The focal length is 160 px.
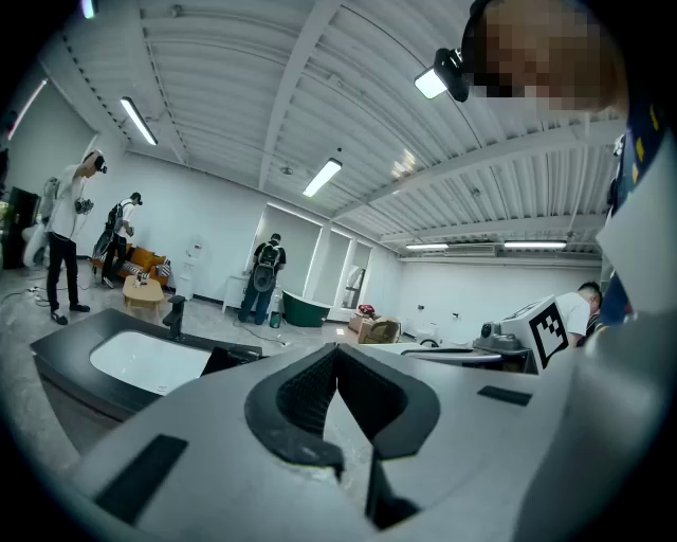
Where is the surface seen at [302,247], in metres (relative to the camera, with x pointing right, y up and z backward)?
(-0.886, 0.538, -4.081)

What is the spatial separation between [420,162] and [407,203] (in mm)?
1097

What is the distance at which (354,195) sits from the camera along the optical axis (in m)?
3.053

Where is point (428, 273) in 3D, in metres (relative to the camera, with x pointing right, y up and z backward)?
(2.961, -0.188, -4.665)

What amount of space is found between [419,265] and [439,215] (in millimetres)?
2532

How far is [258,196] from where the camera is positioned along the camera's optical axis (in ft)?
11.067

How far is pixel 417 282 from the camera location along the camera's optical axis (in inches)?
195.27

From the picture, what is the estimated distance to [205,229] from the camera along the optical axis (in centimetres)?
282.4

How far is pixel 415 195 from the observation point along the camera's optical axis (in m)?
2.478

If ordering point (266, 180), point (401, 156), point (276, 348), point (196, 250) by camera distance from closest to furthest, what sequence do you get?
point (401, 156), point (276, 348), point (196, 250), point (266, 180)

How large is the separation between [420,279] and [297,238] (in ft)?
13.240

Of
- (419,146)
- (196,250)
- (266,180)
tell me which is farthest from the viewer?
(266,180)

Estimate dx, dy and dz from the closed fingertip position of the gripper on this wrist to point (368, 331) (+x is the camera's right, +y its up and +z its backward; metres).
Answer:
(0.650, -1.243, -2.945)

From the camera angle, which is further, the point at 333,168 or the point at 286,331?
the point at 286,331

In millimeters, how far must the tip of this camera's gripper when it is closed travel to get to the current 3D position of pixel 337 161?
2228

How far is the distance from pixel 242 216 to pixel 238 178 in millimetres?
874

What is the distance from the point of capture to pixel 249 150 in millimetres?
2213

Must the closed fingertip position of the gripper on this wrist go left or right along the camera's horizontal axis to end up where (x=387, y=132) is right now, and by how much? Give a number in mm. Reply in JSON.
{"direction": "right", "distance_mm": 588}

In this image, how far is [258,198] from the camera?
338.3cm

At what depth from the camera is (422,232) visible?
3.636 m

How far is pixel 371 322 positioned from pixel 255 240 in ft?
10.598

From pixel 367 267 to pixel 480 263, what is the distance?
3.275 metres

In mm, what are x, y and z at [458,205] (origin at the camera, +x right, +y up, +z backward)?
(2149, 1087, -2293)

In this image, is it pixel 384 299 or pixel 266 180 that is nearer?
pixel 266 180

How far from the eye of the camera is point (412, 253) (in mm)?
5196

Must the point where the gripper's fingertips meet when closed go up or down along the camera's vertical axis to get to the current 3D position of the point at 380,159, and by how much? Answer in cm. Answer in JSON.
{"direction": "up", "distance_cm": 156.7}

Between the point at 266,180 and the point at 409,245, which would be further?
the point at 409,245
